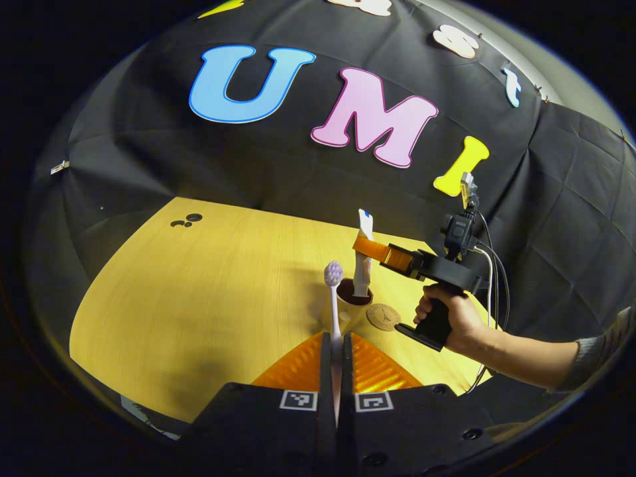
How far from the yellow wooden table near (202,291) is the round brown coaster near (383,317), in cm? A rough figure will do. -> about 41 cm
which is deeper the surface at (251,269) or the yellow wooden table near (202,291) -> the surface at (251,269)
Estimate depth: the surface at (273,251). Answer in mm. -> about 569 mm
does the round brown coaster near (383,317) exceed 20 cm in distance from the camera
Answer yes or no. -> yes
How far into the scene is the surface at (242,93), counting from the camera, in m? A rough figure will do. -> about 0.41 m
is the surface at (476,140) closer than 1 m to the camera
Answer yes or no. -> yes
